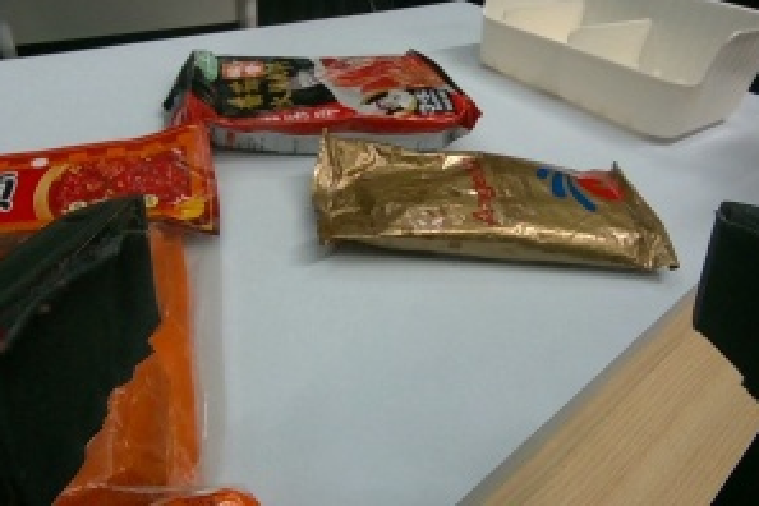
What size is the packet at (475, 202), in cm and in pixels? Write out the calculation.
True size ≈ 19.1 cm
Opposite edges: (312, 188), (658, 219)
Apparent size = √((658 - 312)² + (219 - 188)²) = 347 px
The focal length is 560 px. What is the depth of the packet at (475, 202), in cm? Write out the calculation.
Distance = focal length · true size / apparent size = 560 · 19.1 / 347 = 30.8 cm
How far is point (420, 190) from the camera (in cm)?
30.2
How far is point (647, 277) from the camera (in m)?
0.293
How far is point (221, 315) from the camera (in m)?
0.241
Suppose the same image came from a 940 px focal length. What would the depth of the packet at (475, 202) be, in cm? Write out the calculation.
Distance = focal length · true size / apparent size = 940 · 19.1 / 347 = 51.7 cm
